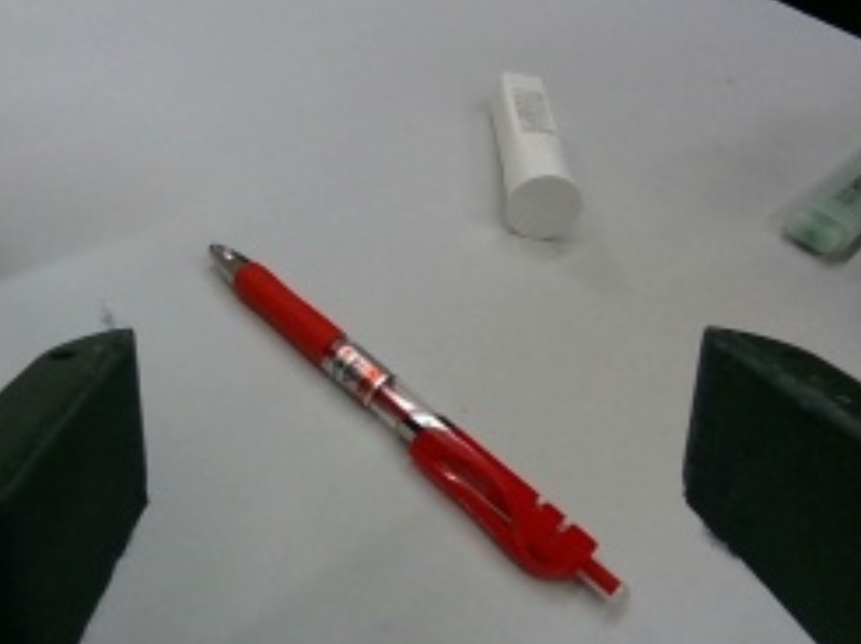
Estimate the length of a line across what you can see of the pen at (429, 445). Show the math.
Real span ≈ 13.8 cm
Opposite edges: (218, 270), (606, 593)
Span in pixels = √((606 - 218)² + (593 - 270)²) = 505 px
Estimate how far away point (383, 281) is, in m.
0.247
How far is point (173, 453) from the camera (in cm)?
18.8
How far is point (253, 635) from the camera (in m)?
0.160
